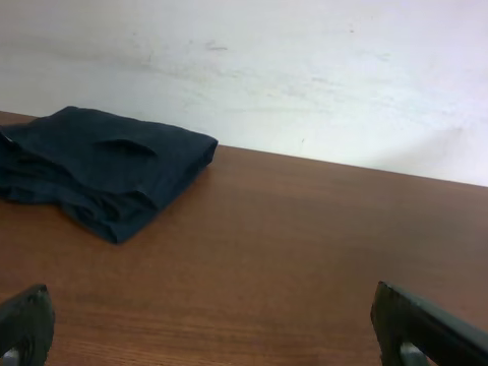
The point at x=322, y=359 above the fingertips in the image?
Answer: no
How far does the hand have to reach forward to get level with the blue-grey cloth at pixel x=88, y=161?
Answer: 324 mm
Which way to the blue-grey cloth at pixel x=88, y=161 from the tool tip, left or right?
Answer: left
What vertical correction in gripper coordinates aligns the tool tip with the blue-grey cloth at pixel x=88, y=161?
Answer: 89 mm down
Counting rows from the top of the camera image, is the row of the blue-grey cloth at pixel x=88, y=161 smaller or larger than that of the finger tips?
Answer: smaller
